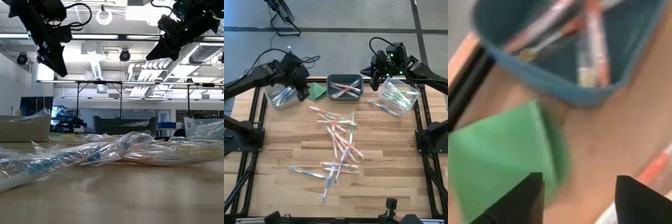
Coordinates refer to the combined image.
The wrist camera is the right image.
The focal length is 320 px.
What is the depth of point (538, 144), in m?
0.291
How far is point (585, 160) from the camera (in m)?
0.307
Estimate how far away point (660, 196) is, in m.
0.086
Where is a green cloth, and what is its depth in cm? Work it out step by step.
Location: (499, 156)
Opposite edges: (448, 181), (564, 142)
Size in the image = √((564 − 448)² + (181 − 142)²) = 122 px
Actual size ≈ 11.4 cm
Distance = focal length × actual size ÷ size in the image = 320 × 11.4 ÷ 122 = 29.9 cm
